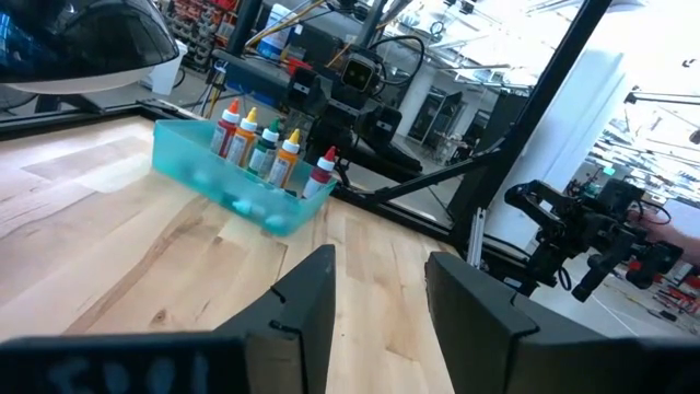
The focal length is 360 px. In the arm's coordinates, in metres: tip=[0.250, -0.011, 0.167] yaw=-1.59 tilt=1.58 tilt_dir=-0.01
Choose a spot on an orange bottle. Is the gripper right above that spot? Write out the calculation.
Orange bottle: pixel (288, 153)
Spot straight below the gripper: below the image
Gap right in the image ≈ -0.074 m
Gap up in the image ≈ 0.380 m
Image right, in the arm's axes = (cos(yaw), sin(yaw)) = (cos(-1.59), sin(-1.59)) = (-0.019, -1.000)
Image up, in the arm's axes = (-sin(yaw), cos(yaw)) = (1.000, -0.019)
Move = gap right * image right + gap up * image up = -0.074 * (-0.019, -1.000) + 0.380 * (1.000, -0.019) = (0.381, 0.067) m
Target = tip + move = (0.250, -0.011) + (0.381, 0.067) = (0.631, 0.056) m
Length of the move = sqrt(0.381^2 + 0.067^2) = 0.387 m
Lined up (within 0.02 m)? 0.387 >= 0.02, so no
